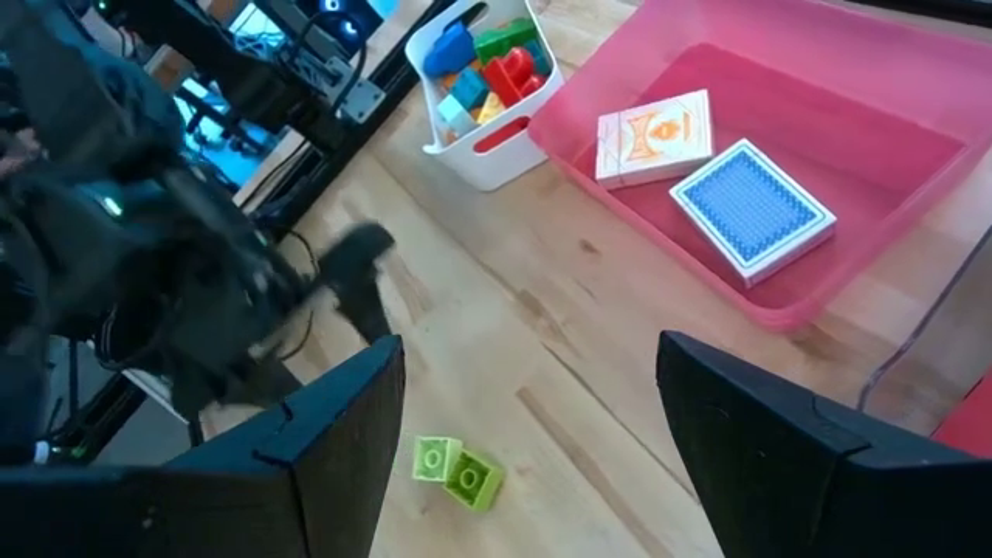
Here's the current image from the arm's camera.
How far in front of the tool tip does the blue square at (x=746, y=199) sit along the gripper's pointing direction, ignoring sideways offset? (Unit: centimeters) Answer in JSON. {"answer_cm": 24.8}
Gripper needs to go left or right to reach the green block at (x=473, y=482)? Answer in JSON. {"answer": "left"}
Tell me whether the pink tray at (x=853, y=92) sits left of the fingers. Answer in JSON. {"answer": false}
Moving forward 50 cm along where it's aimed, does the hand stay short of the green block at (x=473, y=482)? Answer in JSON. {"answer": false}
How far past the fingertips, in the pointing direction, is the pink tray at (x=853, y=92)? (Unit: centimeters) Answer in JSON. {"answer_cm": 28.6}
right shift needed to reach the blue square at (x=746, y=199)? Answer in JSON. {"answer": true}
